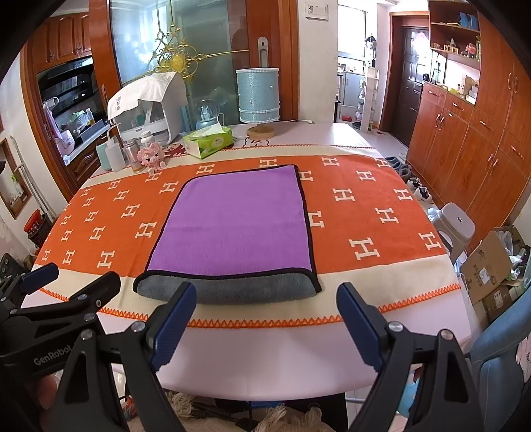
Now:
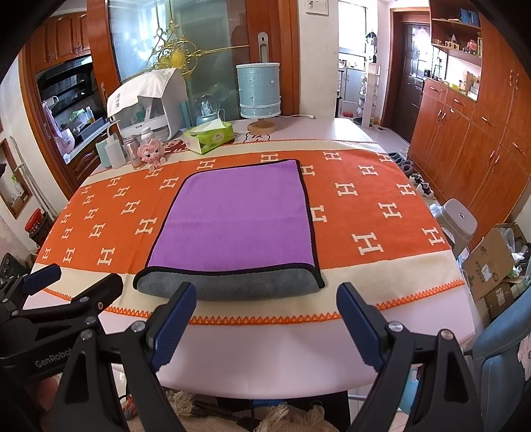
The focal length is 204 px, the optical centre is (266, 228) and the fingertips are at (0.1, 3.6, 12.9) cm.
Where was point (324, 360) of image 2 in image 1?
[322, 362]
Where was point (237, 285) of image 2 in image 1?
[236, 289]
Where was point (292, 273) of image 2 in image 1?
[290, 278]
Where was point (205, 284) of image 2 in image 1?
[205, 288]
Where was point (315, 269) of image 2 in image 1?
[312, 274]
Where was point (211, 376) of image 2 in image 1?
[211, 377]
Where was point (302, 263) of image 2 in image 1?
[299, 268]
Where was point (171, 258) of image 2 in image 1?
[171, 262]
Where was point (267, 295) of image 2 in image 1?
[265, 299]
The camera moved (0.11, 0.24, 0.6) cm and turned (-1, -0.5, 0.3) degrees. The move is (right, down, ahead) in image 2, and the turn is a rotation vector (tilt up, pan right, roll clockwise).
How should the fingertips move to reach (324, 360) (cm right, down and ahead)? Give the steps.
Same point in image 1: (322, 362)
Lens distortion: too large to triangulate
Depth ≈ 21.4 cm
Right of the camera ≈ 7.5 cm
Down from the camera ≈ 16.8 cm
Offset = (right, down, depth) - fingertips = (7.5, 16.8, 21.4) - (0.1, 3.6, 12.9) = (7.4, 13.2, 8.5) cm
Between the fingers? no
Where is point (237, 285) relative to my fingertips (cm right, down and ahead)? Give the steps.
Same point in image 1: (236, 289)
Lens distortion: small
Corrected for the turn = (236, 289) rotated by (1, 0.5, -0.3) degrees = (238, 285)
Parallax in x = 238 - 237 = 1 px, too small to triangulate
Depth ≈ 27.9 cm
Right of the camera ≈ -4.1 cm
Down from the camera ≈ 8.0 cm
Offset = (right, down, depth) - fingertips = (-4.1, 8.0, 27.9) - (0.1, 3.6, 12.9) = (-4.2, 4.4, 15.0) cm
Between the fingers? no
